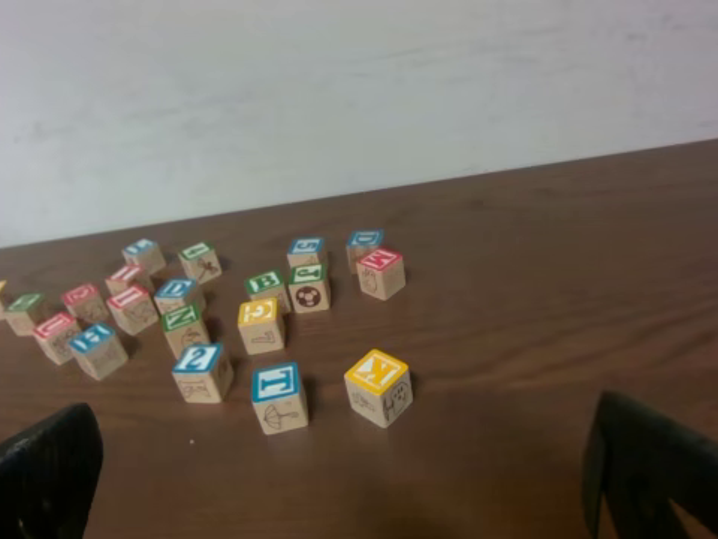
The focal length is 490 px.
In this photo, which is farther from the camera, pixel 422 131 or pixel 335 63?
pixel 422 131

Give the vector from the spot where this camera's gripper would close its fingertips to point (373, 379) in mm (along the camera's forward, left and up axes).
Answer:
(199, -13, -32)

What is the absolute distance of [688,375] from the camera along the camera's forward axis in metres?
0.30

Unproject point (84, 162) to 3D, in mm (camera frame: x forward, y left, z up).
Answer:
(594, 348, 136)

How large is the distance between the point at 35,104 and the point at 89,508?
0.63m

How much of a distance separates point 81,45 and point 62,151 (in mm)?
137

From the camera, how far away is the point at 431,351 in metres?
0.35

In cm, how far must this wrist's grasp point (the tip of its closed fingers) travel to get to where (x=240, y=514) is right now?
20.7

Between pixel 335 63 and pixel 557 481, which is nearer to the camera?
pixel 557 481

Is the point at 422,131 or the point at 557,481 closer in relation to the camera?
the point at 557,481

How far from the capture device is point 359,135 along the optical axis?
581 mm

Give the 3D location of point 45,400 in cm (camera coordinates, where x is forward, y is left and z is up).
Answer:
(37.2, 24.9, -10.4)

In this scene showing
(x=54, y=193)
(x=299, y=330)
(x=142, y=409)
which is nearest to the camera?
(x=142, y=409)

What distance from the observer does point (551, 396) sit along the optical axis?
0.985ft

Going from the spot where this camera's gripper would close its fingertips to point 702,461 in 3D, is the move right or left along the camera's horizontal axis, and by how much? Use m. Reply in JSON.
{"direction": "right", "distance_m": 0.052}

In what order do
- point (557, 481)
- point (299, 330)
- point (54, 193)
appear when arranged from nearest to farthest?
point (557, 481), point (299, 330), point (54, 193)

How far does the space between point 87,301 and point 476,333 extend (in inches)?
13.70

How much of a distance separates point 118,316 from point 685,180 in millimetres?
563

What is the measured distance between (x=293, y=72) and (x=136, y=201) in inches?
10.55

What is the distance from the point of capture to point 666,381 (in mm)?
296

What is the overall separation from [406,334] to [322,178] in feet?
0.99

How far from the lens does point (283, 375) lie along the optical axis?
1.014ft

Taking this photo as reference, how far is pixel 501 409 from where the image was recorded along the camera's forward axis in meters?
0.30

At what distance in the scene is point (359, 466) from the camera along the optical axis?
0.917 ft

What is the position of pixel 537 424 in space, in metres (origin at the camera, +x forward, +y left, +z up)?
(0.285, -0.103, -0.089)

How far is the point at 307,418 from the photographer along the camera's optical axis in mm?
311

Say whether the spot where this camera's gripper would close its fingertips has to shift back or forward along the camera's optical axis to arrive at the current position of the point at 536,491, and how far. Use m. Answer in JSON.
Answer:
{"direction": "forward", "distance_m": 0.156}
